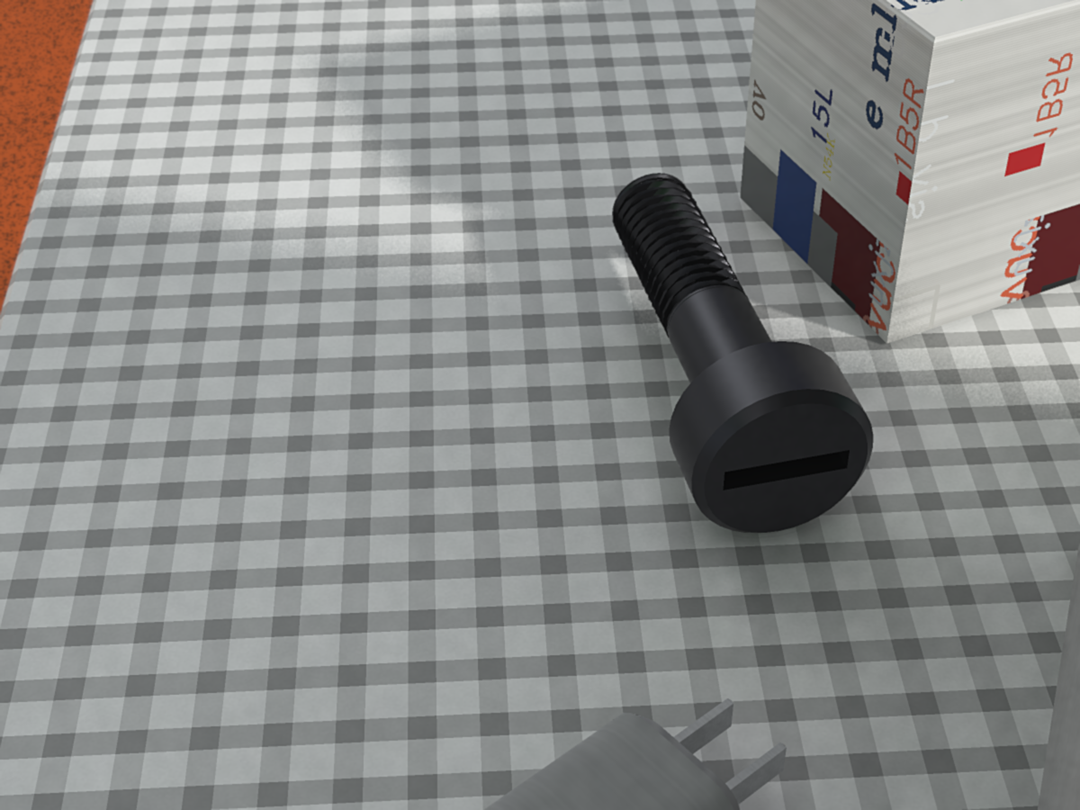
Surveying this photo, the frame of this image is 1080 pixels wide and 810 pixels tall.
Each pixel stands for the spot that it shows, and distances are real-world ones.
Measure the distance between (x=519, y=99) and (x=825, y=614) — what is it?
0.20 m

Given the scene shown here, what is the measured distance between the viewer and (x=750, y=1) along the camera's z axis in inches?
20.76

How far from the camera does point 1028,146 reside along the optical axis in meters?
0.38

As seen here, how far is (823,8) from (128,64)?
0.22 metres

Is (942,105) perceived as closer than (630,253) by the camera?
Yes

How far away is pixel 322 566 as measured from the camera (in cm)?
34.9

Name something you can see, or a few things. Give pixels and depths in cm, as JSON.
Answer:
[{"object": "bolt", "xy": [747, 394], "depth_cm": 33.3}]

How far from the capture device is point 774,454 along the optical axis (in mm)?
338

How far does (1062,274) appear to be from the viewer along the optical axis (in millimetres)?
414

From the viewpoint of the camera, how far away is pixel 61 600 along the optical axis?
1.125 feet

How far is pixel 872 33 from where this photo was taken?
0.37m

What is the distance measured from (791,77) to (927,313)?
0.06m

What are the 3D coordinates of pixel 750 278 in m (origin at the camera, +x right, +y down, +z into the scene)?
(0.051, -0.031, 0.421)

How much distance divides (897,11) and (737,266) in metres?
0.09

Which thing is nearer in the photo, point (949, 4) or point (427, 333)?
point (949, 4)

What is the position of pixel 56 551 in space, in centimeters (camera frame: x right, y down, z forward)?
(-9.9, 3.0, 35.3)

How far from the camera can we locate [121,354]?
40.1cm

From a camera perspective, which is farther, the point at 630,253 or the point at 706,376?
the point at 630,253
